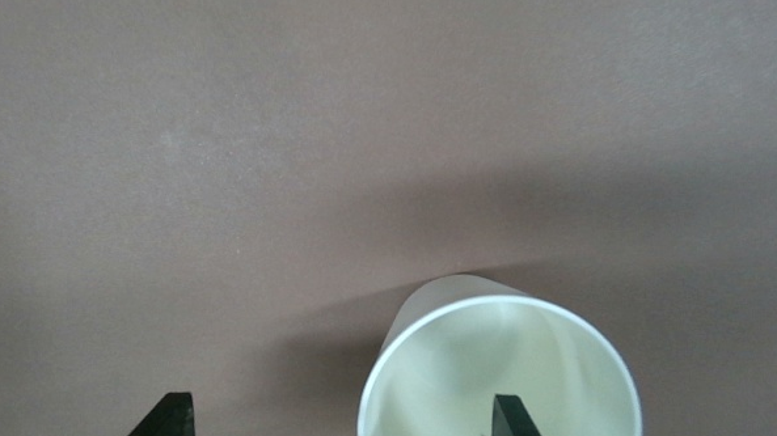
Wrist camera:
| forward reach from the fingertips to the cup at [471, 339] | 54 millimeters |
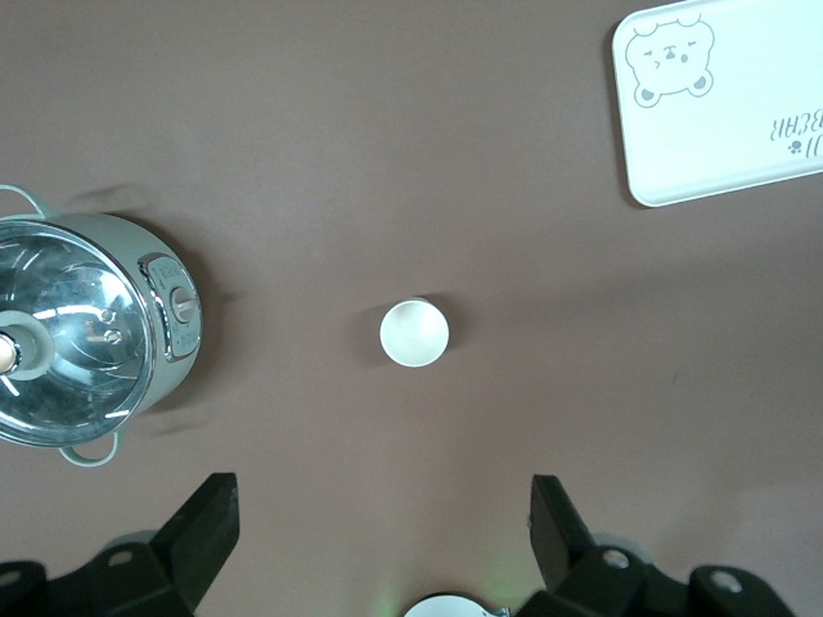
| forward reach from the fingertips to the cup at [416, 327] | 409 millimeters |
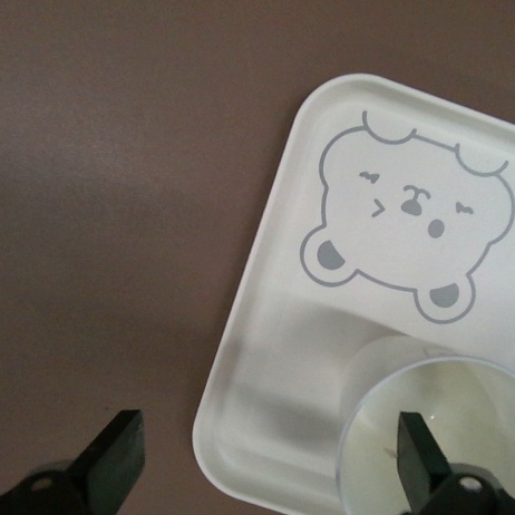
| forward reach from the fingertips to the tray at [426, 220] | 64 millimeters |
